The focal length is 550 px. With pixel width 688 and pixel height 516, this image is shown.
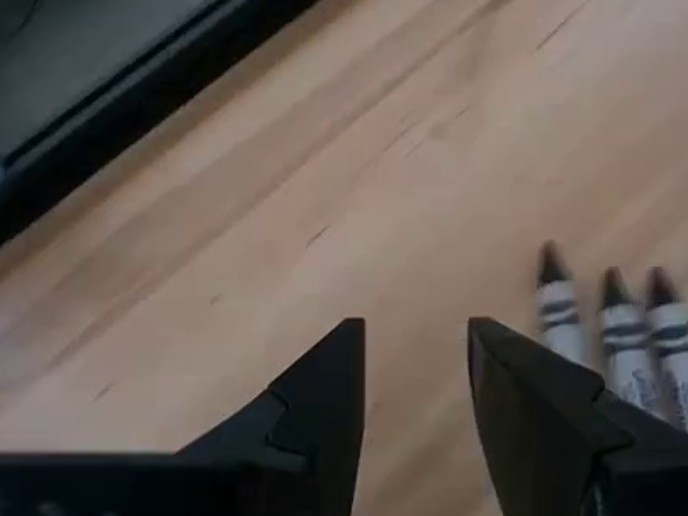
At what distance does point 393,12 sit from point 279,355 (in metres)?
0.14

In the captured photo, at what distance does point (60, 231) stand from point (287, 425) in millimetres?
171

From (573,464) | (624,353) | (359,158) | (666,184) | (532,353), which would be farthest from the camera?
(359,158)

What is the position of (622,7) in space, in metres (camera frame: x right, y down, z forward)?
(0.095, -0.085, 0.179)

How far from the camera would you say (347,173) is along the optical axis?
17.8 cm

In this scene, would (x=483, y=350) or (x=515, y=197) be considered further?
(x=515, y=197)

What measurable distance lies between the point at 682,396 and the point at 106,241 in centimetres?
17.7

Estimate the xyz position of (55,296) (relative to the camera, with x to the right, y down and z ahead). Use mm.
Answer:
(-96, 13, 188)

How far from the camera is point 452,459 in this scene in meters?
0.13

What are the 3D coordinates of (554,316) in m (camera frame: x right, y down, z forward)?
(0.053, 0.015, 0.134)

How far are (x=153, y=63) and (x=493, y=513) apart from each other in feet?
0.62

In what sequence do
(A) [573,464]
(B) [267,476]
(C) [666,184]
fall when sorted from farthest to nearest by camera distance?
1. (C) [666,184]
2. (A) [573,464]
3. (B) [267,476]

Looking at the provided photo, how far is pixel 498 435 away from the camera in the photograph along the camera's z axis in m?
0.09

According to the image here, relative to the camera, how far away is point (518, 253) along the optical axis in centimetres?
14.6

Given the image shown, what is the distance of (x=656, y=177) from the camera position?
0.14m

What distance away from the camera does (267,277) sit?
16.7 centimetres

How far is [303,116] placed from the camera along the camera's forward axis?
197mm

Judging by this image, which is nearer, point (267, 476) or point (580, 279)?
point (267, 476)

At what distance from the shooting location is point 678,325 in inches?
4.74

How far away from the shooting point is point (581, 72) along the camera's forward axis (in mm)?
171

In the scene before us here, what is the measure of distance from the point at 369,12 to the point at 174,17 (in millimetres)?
78

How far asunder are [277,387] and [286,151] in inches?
5.07

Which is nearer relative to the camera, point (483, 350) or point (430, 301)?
point (483, 350)
